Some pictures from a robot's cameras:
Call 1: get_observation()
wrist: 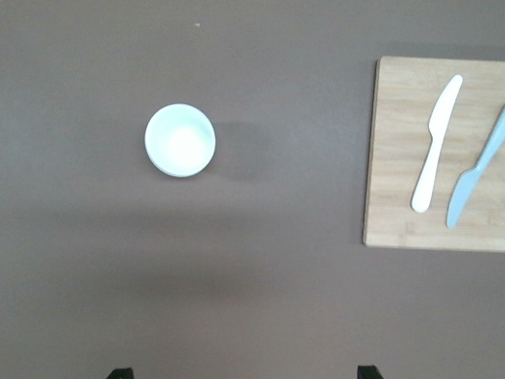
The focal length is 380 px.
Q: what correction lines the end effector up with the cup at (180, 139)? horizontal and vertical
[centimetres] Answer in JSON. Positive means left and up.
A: {"left_cm": 9.0, "up_cm": 13.8}
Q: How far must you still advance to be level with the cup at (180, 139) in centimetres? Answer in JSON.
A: {"value_cm": 29.1}
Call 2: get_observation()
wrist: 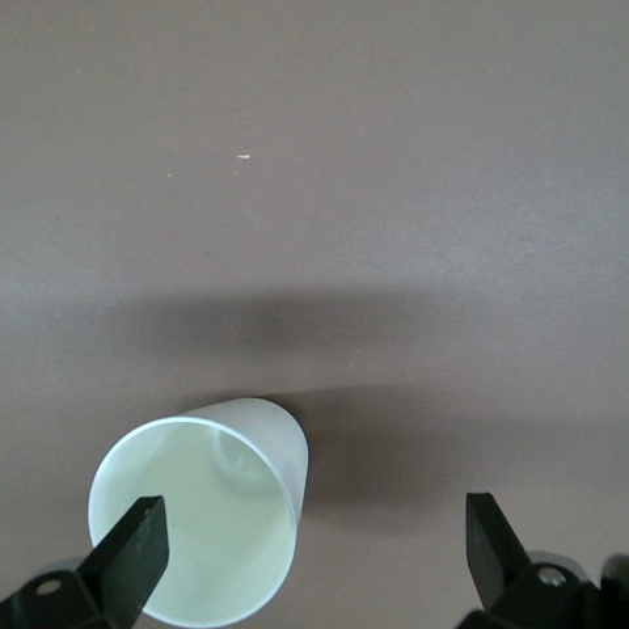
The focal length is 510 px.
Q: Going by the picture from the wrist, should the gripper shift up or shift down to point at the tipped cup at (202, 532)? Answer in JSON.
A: {"value": "down"}
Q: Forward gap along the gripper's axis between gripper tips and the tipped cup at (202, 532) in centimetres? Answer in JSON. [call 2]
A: {"value_cm": 4.6}
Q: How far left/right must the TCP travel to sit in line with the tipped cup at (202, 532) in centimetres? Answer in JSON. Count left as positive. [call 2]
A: {"left_cm": 5.1}
